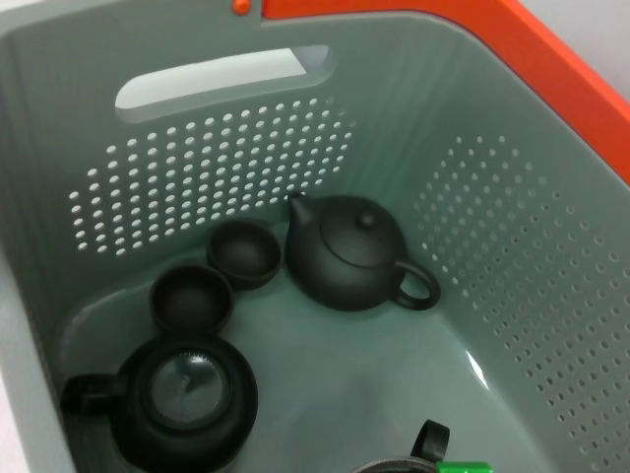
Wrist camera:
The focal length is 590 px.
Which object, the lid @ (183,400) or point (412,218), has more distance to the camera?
Point (412,218)
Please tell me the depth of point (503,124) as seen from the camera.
32.1 centimeters
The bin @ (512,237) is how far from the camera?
34.1 centimeters
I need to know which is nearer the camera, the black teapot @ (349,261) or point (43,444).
Point (43,444)
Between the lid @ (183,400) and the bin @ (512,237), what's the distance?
20.1 centimeters
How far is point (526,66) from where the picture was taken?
30.2 centimeters
